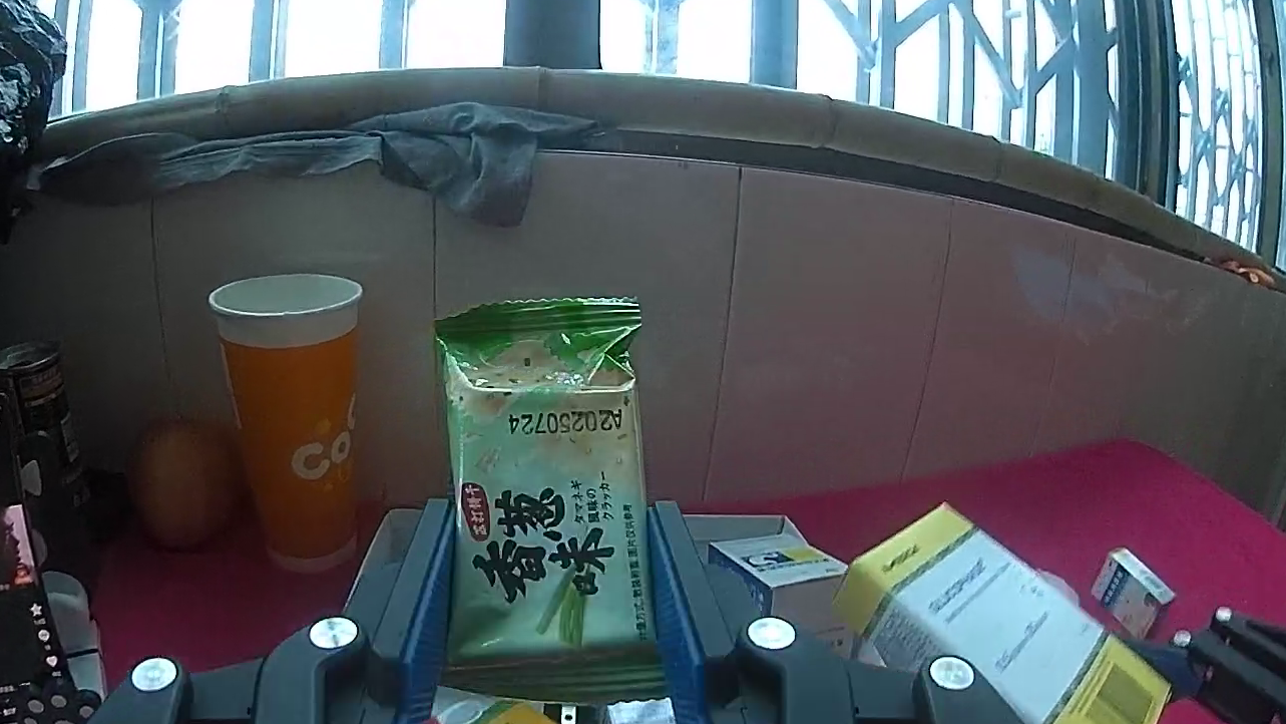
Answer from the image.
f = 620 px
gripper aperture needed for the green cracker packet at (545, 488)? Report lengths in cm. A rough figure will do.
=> 4 centimetres
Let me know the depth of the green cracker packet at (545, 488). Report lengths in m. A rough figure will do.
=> 0.12 metres
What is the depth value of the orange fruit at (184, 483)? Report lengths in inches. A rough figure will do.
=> 13 inches
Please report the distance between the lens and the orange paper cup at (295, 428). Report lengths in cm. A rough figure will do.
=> 30 centimetres
